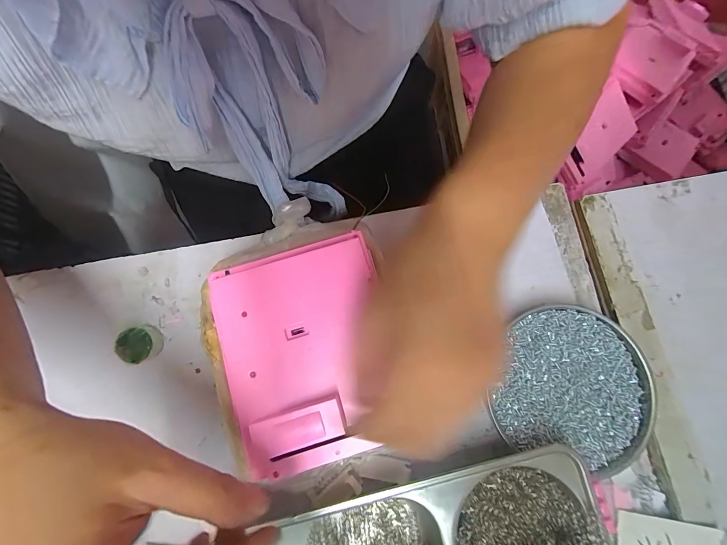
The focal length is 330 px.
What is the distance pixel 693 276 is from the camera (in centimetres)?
30.1

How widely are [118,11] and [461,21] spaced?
20.1cm

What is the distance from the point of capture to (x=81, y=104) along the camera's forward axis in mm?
209

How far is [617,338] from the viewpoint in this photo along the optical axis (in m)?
0.282

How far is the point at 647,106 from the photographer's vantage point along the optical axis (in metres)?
0.615

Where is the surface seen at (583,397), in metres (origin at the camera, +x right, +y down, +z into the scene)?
(0.186, 0.106, 0.280)

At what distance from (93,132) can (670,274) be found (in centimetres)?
48.4

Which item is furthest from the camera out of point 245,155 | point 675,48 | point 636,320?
point 675,48

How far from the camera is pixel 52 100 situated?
20.0 centimetres

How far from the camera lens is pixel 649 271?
302mm

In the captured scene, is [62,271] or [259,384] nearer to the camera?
[259,384]

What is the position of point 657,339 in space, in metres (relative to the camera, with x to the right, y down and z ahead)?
(0.260, 0.060, 0.292)

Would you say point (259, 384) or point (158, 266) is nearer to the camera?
point (259, 384)

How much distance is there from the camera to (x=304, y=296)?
24.6cm

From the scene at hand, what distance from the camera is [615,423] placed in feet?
0.896

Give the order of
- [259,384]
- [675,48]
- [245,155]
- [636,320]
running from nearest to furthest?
1. [259,384]
2. [245,155]
3. [636,320]
4. [675,48]

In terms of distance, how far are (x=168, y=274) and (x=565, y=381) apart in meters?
0.371

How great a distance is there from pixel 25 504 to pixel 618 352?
37.8 cm

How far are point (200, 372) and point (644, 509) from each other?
392 mm

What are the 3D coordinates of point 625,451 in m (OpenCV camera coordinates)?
(0.211, 0.145, 0.267)

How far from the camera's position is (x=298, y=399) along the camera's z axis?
0.750ft

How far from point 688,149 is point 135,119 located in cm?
93.8
